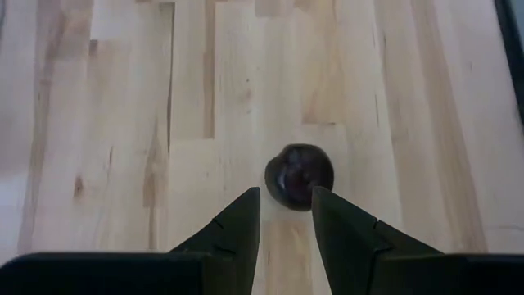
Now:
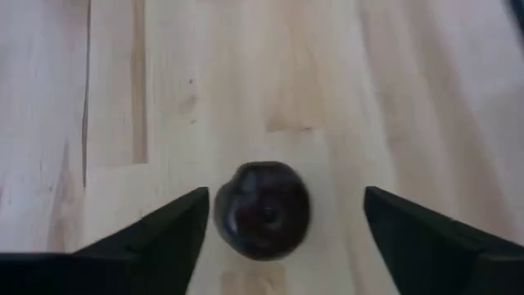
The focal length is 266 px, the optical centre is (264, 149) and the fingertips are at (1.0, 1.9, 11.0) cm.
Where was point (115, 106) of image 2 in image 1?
[191, 94]
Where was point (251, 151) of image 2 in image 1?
[290, 137]
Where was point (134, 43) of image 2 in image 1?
[206, 46]
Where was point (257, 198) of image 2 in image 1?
[299, 167]
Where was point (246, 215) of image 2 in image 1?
[290, 178]
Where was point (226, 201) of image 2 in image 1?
[276, 168]
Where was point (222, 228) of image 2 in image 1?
[273, 186]
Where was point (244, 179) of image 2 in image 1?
[289, 154]
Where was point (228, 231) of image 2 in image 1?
[278, 188]
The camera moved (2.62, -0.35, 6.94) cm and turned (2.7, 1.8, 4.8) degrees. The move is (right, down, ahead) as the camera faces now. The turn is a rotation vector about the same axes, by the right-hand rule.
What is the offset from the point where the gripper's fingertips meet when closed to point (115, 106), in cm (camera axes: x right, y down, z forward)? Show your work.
Match in image 1: (191, 94)
Lens distortion: small
Corrected for the turn = (191, 94) rotated by (-2.7, -1.8, -4.8) degrees = (179, 113)
Parallax in x = 179 − 115 = 64 px
Pixels from centre = 179 − 264 = -85 px
Depth = (focal length × move right − pixels from centre × move ahead) / parallax = (266 × 2.62 − (-85) × 6.94) / 64 = (696.92 − (-589.9)) / 64 = 1286.82 / 64 = 20.1 cm
Right of the camera ≈ -11.3 cm
Down from the camera ≈ -3.4 cm
From the fingertips = (right, down, depth) − fingertips = (-11.3, -3.4, 20.1) − (1.0, 1.9, 11.0) = (-12.3, -5.3, 9.1) cm
If I closed now, would that point be between the fingertips? no
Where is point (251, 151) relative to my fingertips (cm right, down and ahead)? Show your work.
Match in image 1: (290, 137)
Lens distortion: small
Corrected for the turn = (290, 137) rotated by (-2.7, -1.8, -4.8) degrees = (281, 148)
Parallax in x = 281 − 251 = 30 px
Pixels from centre = 281 − 264 = 17 px
Depth = (focal length × move right − pixels from centre × move ahead) / parallax = (266 × 2.62 − 17 × 6.94) / 30 = (696.92 − 117.98) / 30 = 578.94 / 30 = 19.3 cm
Right of the camera = (x − centre x) × depth / focal length = (251 − 264) × 19.3 / 266 = -0.9 cm
Down from the camera = (y − centre y) × depth / focal length = (151 − 149) × 19.3 / 266 = 0.1 cm
From the fingertips = (right, down, depth) − fingertips = (-0.9, 0.1, 19.3) − (1.0, 1.9, 11.0) = (-1.9, -1.8, 8.3) cm
If I closed now, would that point be between the fingertips? no
